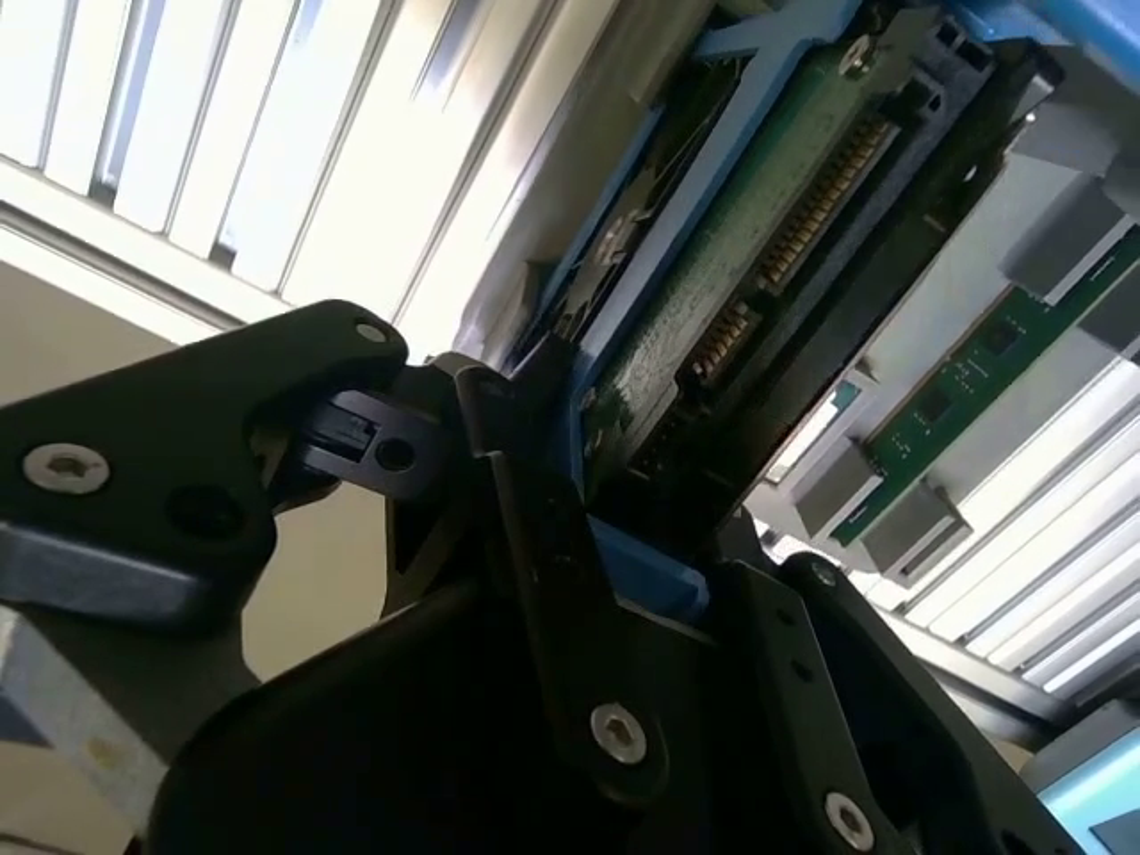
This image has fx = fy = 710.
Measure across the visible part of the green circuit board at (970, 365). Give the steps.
Actual size ≈ 2.3 cm
Endpoints: (954, 349), (999, 395)
Size in pixels = √((999 - 954)² + (395 - 349)²) = 64 px
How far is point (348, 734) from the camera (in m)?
0.063
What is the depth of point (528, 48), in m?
0.210
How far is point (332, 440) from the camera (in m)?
0.104
